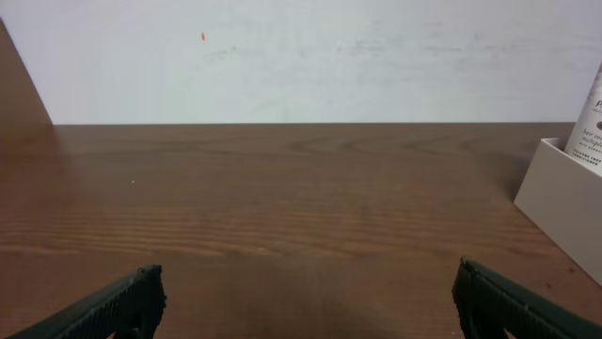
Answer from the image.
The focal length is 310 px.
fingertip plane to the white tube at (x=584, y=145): 20.5 cm.
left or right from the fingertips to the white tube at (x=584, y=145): Right.
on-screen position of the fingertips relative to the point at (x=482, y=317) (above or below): Above.
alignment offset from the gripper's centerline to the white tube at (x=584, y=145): Right 27.4 cm, then down 3.6 cm.
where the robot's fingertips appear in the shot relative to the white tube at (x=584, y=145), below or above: Below.
